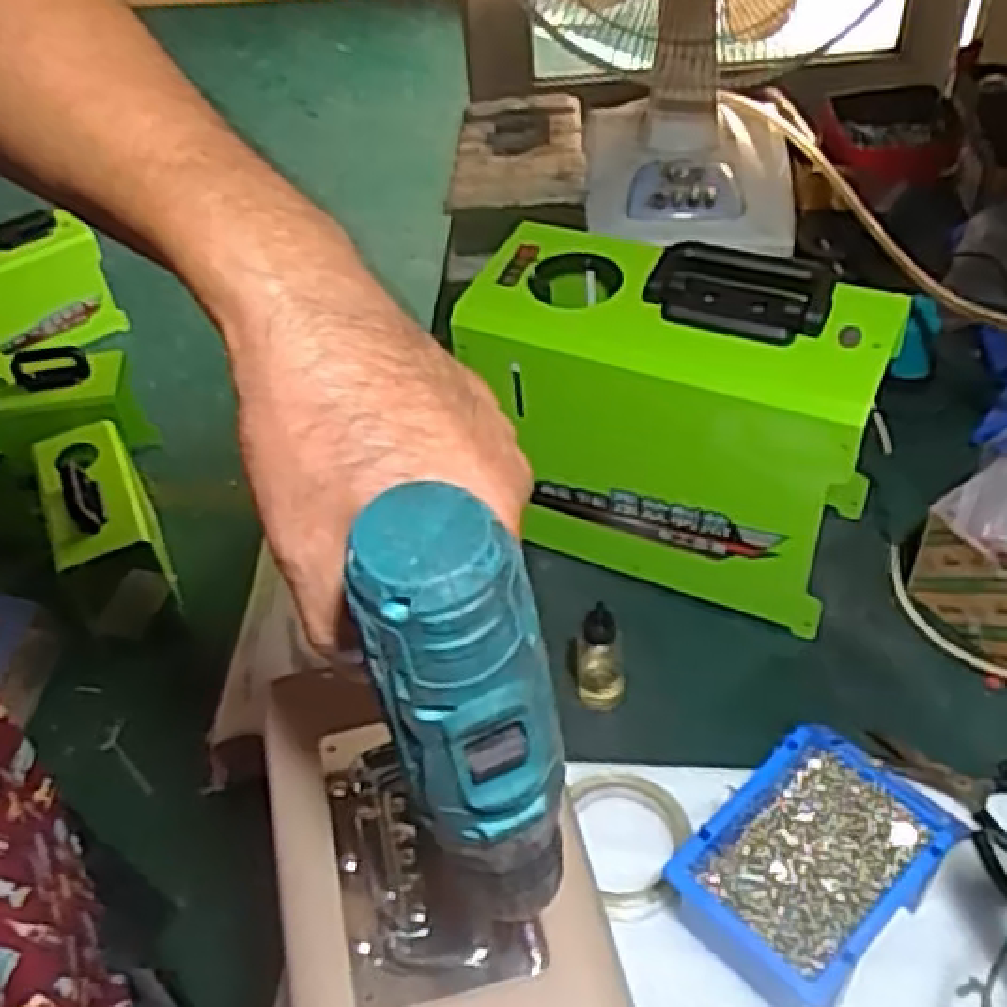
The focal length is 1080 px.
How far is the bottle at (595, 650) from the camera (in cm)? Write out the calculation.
Edges: (595, 603), (609, 710)
Physical size ~ 8.0 cm
Size in the image = sqrt((609 - 595)**2 + (710 - 603)**2) = 108 px
Distance from the camera = focal length * physical size / size in the image = 1080 * 8.0 / 108 = 80.0 cm
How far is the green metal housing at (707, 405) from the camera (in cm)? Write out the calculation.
Edges: (450, 336), (867, 480)
Physical size ~ 34.3 cm
Size in the image = sqrt((867 - 450)**2 + (480 - 336)**2) = 441 px
Distance from the camera = focal length * physical size / size in the image = 1080 * 34.3 / 441 = 84.0 cm
